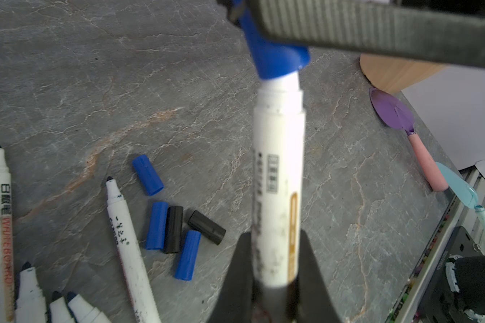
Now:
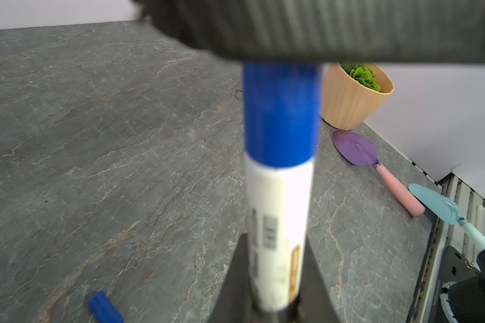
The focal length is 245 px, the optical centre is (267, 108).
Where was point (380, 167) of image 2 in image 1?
[414, 136]
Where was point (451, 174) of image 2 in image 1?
[474, 167]
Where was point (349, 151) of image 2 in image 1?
[385, 112]
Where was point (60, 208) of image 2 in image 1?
[109, 70]
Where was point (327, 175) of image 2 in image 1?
[361, 128]
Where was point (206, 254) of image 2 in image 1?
[241, 157]
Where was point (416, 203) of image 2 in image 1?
[441, 178]
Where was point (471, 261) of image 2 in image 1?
[478, 245]
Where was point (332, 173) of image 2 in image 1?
[365, 127]
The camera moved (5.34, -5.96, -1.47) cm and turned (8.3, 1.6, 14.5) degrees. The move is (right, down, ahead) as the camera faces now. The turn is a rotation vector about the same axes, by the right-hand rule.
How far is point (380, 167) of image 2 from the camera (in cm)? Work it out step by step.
Same point in image 1: (414, 136)
Lens distortion: small
Corrected for the turn = (414, 136) rotated by (-8.3, -1.6, -14.5) degrees = (414, 134)
Shift in x = 414 - 380 = 34 px
Pixels from centre = 414 - 267 = 147 px
Depth = (focal length × move right - pixels from centre × move ahead) / shift = (245 × 5.34 - 147 × (-1.47)) / 34 = (1308.3 - (-216.09)) / 34 = 1524.39 / 34 = 44.8 cm
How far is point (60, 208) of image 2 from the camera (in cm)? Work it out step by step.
Same point in image 1: (109, 70)
Lens distortion: small, but non-square pixels can throw off triangulation
Estimated depth ≈ 26.5 cm
